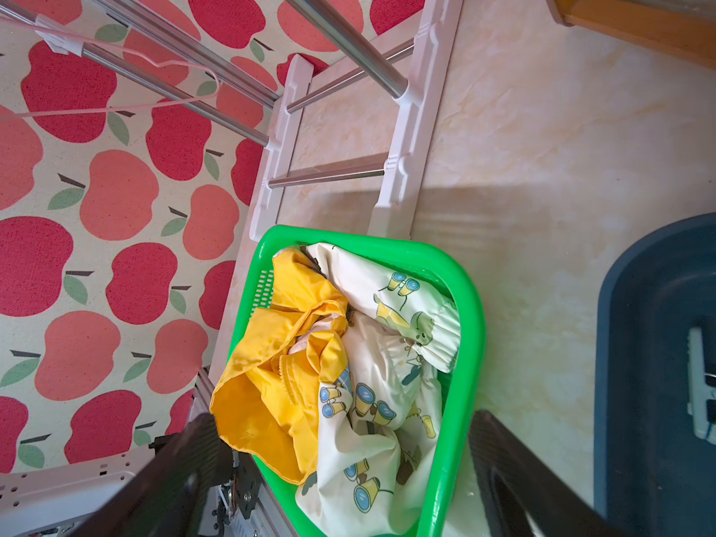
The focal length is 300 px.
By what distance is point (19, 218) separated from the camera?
0.54 meters

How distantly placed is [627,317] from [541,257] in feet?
0.27

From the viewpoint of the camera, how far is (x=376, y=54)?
1.015 feet

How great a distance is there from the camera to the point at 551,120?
0.949 ft

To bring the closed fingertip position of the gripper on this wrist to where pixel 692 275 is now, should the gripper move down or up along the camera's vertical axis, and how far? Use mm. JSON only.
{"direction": "up", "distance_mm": 43}

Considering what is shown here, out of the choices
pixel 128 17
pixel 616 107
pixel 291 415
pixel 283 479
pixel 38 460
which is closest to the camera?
pixel 616 107

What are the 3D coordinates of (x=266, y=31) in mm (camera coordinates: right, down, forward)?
(-192, -459, 597)

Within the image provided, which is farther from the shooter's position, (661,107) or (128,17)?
(128,17)

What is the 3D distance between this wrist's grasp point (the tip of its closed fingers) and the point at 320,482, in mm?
187

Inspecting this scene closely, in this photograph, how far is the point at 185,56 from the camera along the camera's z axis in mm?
657

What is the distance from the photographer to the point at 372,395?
27.0 centimetres

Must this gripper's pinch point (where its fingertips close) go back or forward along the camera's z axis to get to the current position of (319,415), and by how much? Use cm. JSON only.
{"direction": "forward", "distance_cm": 17.0}

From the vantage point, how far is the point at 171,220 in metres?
0.71

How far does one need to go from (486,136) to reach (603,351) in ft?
0.76

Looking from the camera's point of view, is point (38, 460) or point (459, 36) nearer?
point (459, 36)

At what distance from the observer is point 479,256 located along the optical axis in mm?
315

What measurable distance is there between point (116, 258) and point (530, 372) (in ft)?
2.63

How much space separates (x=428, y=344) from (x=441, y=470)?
0.309 feet

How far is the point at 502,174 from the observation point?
31.2 cm

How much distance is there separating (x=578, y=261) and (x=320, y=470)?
0.858ft

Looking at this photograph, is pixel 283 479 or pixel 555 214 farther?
pixel 283 479

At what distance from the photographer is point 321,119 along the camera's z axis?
590mm

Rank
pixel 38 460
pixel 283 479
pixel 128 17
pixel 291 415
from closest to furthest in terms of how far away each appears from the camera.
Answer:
pixel 283 479, pixel 291 415, pixel 128 17, pixel 38 460

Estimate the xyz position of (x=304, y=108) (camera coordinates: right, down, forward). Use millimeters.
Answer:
(-122, -333, 653)

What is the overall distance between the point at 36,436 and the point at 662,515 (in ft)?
3.21

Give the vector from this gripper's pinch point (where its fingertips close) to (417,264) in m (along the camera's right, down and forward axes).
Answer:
(0.055, -0.051, 0.162)

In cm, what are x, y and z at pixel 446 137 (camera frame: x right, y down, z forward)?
(10.6, -14.9, 36.8)
